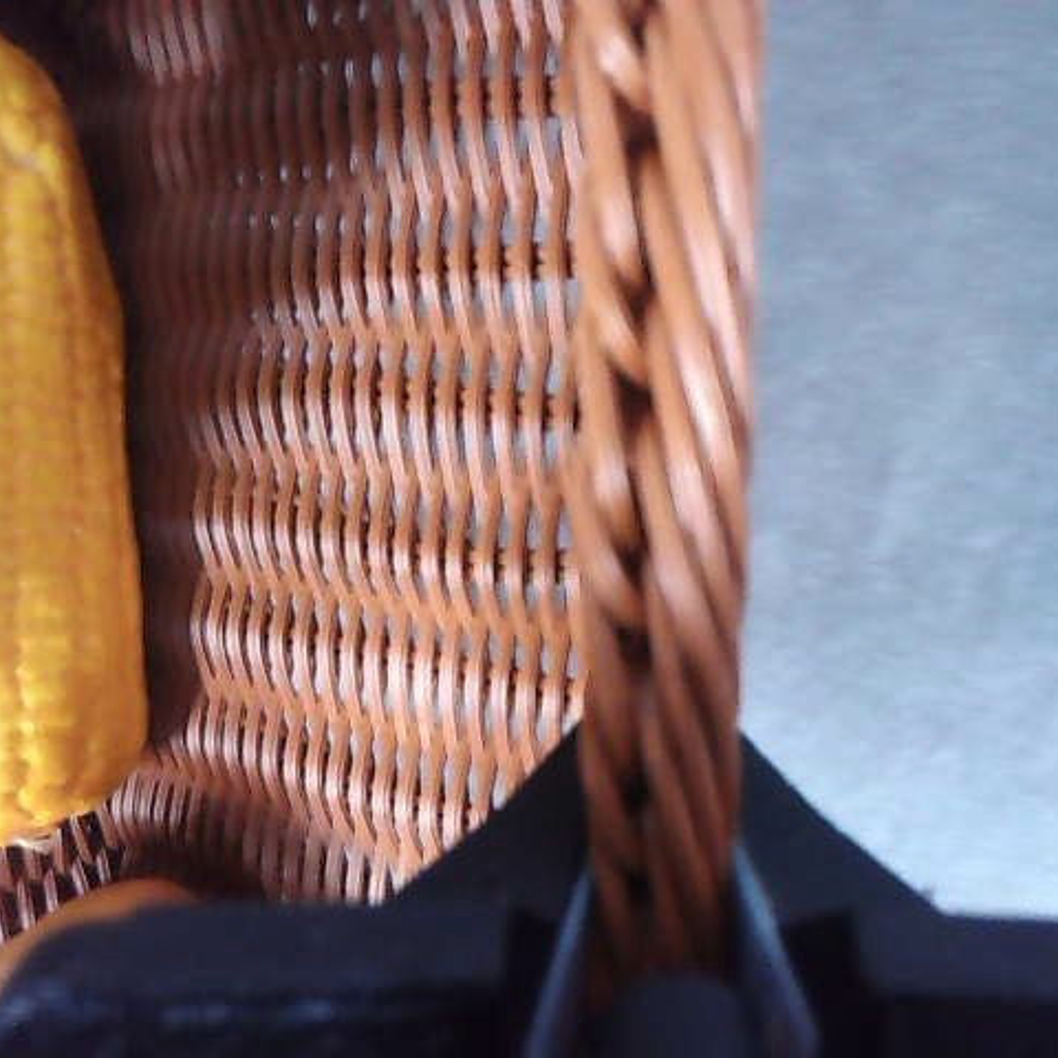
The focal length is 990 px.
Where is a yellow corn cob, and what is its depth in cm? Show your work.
Pixel: (31, 441)
Edge pixels: (45, 73), (45, 836)
Apparent span = 836 - 73 = 763 px
True span ≈ 15.1 cm
Depth = focal length × true span / apparent span = 990 × 15.1 / 763 = 19.6 cm
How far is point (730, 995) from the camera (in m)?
0.08
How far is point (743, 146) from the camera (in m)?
0.08
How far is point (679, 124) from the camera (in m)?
0.08
